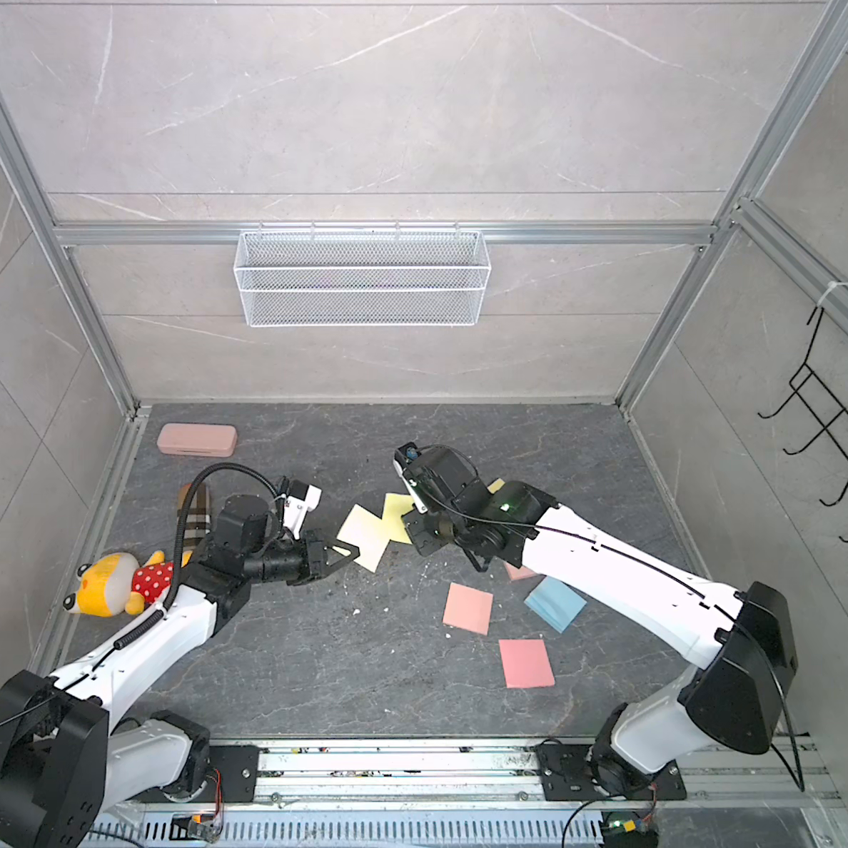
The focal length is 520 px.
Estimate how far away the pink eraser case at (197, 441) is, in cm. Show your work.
Opposite edges: (157, 441), (237, 441)
Physical size: about 17.4 cm
Size in the image = 237 - 157 = 80 px
Distance from the camera = focal length * physical size / size in the image = 520 * 17.4 / 80 = 113.1 cm
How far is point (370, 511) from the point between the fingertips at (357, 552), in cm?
6.5
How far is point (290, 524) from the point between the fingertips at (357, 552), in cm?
11.3
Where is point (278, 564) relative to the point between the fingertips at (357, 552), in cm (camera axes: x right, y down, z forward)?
-10.7, 0.0, -8.3
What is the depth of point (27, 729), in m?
0.442
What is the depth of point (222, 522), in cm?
64.3
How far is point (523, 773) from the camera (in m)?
0.762
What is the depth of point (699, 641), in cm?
43.8
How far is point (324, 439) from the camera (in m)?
1.166
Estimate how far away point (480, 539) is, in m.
0.549
